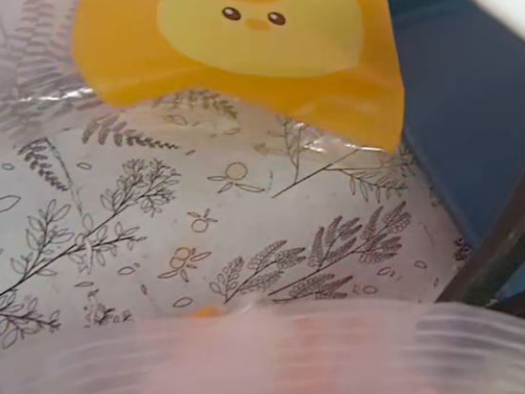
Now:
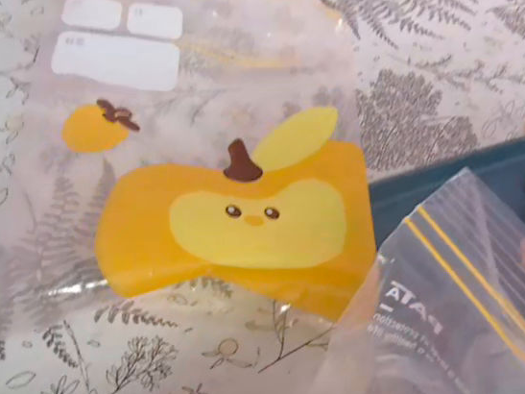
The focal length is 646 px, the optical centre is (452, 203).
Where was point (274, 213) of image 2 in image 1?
[279, 18]
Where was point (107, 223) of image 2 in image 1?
[84, 23]
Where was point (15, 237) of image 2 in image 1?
out of view
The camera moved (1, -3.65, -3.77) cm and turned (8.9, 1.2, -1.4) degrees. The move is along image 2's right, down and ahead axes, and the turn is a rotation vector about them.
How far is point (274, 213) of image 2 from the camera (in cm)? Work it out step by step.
In image 1: (279, 18)
Lens distortion: small, but non-square pixels can throw off triangulation
Depth ≈ 31.6 cm
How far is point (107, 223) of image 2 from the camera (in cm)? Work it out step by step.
In image 1: (84, 23)
Lens distortion: small, but non-square pixels can throw off triangulation
Depth ≈ 28.1 cm
